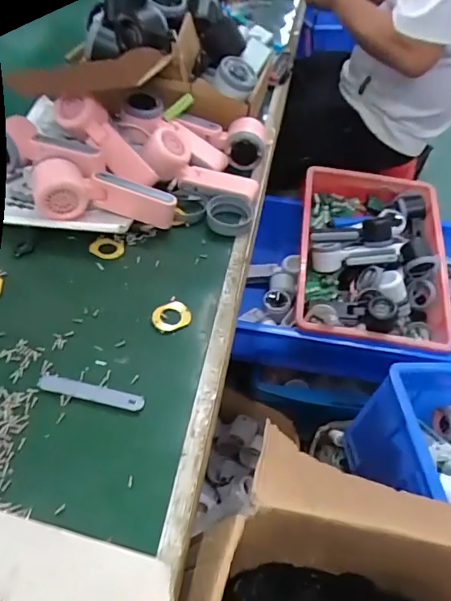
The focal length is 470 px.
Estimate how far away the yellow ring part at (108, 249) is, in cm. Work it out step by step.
Endpoints: (88, 247), (124, 250)
True span: about 4.2 cm
Apparent span = sqrt((124 - 88)^2 + (250 - 247)^2) = 36 px
Distance = focal length * true span / apparent span = 470 * 4.2 / 36 = 54.8 cm
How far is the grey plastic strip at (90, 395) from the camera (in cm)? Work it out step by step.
Endpoints: (38, 380), (144, 405)
True span: about 9.8 cm
Apparent span = sqrt((144 - 38)^2 + (405 - 380)^2) = 109 px
Distance = focal length * true span / apparent span = 470 * 9.8 / 109 = 42.3 cm
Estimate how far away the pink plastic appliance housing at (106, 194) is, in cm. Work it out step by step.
Endpoints: (31, 187), (176, 199)
True span: about 17.2 cm
Apparent span = sqrt((176 - 31)^2 + (199 - 187)^2) = 145 px
Distance = focal length * true span / apparent span = 470 * 17.2 / 145 = 55.8 cm
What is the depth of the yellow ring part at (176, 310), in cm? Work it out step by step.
Endpoints: (153, 326), (188, 308)
True span: about 4.1 cm
Apparent span = sqrt((188 - 153)^2 + (326 - 308)^2) = 39 px
Distance = focal length * true span / apparent span = 470 * 4.1 / 39 = 49.4 cm
